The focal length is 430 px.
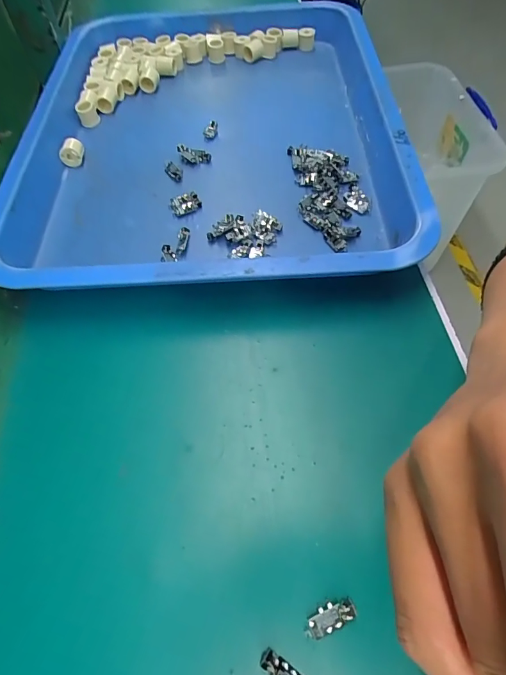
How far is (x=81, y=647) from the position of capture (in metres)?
0.23

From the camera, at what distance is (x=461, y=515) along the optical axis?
103 millimetres

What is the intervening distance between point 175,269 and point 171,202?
111 millimetres

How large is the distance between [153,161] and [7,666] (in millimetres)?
388

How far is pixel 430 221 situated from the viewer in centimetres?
30.2

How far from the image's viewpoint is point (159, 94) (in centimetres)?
48.8

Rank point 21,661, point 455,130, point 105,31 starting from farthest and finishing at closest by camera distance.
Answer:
point 455,130 → point 105,31 → point 21,661

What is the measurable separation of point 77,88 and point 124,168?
13.7cm

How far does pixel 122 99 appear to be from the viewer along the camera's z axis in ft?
1.58

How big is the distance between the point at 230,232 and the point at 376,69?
0.24 metres

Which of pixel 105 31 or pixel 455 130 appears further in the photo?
pixel 455 130

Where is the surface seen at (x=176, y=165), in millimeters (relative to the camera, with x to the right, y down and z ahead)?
(-71, -159, 393)

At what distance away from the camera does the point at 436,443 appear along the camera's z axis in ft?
0.36

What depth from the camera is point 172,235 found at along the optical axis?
13.80 inches

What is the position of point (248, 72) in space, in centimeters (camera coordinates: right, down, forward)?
(-0.5, -31.6, 50.8)

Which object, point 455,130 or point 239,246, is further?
point 455,130

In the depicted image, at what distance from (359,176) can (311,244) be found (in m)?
0.09

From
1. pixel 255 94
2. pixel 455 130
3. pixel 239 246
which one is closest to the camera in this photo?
pixel 239 246

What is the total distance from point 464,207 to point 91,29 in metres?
0.94

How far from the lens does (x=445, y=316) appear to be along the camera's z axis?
1.010ft

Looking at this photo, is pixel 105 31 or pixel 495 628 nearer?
pixel 495 628

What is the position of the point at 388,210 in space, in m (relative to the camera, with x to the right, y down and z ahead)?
(0.111, -0.104, 0.350)

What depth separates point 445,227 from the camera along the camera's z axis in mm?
1167
